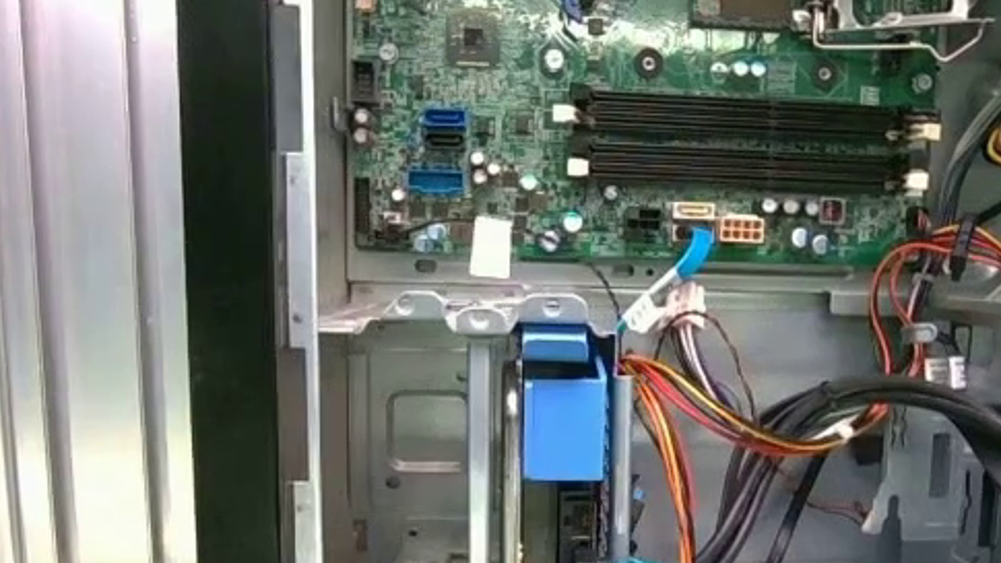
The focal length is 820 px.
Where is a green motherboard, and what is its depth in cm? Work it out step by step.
Pixel: (583, 69)
Endpoints: (349, 64), (933, 64)
Span in the image = 933 − 349 = 584 px
Real span ≈ 24.5 cm
Depth = focal length × real span / span in the image = 820 × 24.5 / 584 = 34.4 cm
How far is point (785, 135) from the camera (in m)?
0.345
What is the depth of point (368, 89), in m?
0.325
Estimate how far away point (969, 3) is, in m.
0.325
